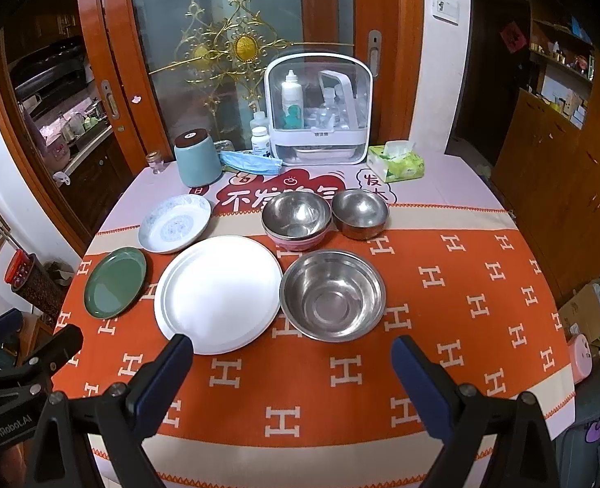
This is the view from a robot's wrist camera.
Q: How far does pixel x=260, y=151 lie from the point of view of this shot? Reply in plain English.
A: The z-distance from the camera to pixel x=260, y=151 is 63.3 cm.
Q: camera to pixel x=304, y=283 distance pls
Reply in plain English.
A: Pixel x=304, y=283 is at a depth of 38.1 cm.
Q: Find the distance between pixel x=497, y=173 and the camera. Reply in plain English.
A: From the lens, pixel x=497, y=173 is about 170.0 cm away.
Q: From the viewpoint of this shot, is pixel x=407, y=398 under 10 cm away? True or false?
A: false
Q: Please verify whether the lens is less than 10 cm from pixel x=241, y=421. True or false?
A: false
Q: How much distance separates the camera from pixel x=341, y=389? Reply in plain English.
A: The camera's distance to pixel x=341, y=389 comes out to 29.1 cm.
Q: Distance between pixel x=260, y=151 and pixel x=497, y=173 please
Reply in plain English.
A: A straight line from pixel x=260, y=151 to pixel x=497, y=173 would be 223.2 cm long.
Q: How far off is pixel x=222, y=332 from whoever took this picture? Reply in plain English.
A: The z-distance from the camera to pixel x=222, y=332 is 34.3 cm.
